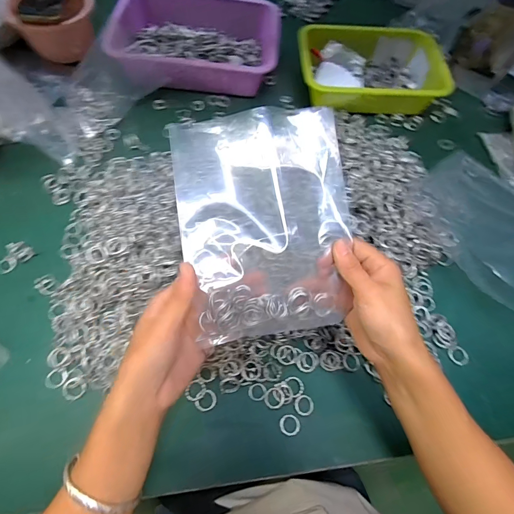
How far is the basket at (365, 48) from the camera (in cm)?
65.0
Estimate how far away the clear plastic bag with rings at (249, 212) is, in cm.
28.7
